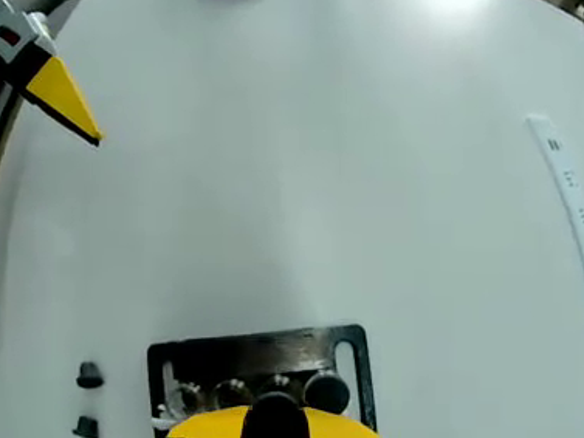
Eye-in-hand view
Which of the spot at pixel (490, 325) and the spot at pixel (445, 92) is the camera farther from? spot at pixel (445, 92)
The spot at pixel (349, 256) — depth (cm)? 21.8
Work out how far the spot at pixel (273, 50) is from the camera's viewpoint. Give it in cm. 30.2
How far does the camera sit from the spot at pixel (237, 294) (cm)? 20.4
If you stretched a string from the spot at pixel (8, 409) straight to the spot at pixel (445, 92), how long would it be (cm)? 48.9
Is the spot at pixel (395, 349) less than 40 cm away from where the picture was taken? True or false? true
